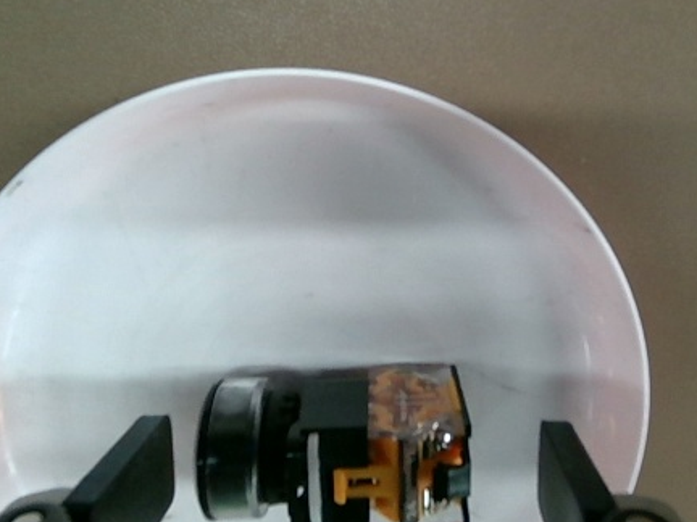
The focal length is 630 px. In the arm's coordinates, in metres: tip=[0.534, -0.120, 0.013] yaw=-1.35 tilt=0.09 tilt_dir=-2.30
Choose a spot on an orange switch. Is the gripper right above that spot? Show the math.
Orange switch: at (342, 451)
Spot straight below the gripper: (361, 435)
Gap right in the image ≈ -0.005 m
Gap up in the image ≈ 0.006 m, ignoring height (the point only appears below the landing spot because of the viewpoint)
Image right, in the arm's axes = (cos(yaw), sin(yaw)) = (cos(-1.35), sin(-1.35)) = (0.219, -0.976)
Image up, in the arm's axes = (-sin(yaw), cos(yaw)) = (0.976, 0.219)
Move = gap right × image right + gap up × image up = -0.005 × (0.219, -0.976) + 0.006 × (0.976, 0.219) = (0.005, 0.006) m
Goal = tip + move = (0.534, -0.120) + (0.005, 0.006) = (0.539, -0.114) m
Length of the move = √(0.005² + 0.006²) = 0.008 m
Lined up (within 0.02 m)? 0.008 < 0.02, so yes
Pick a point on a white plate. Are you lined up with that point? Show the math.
White plate: at (287, 86)
Spot straight below the gripper: (361, 435)
Gap right in the image ≈ -0.016 m
Gap up in the image ≈ 0.091 m
Image right, in the arm's axes = (cos(yaw), sin(yaw)) = (cos(-1.35), sin(-1.35)) = (0.219, -0.976)
Image up, in the arm's axes = (-sin(yaw), cos(yaw)) = (0.976, 0.219)
Move = gap right × image right + gap up × image up = -0.016 × (0.219, -0.976) + 0.091 × (0.976, 0.219) = (0.085, 0.036) m
Goal = tip + move = (0.534, -0.120) + (0.085, 0.036) = (0.619, -0.084) m
Length of the move = √(0.085² + 0.036²) = 0.092 m
Lined up (within 0.02 m)? 0.092 ≥ 0.02, so no
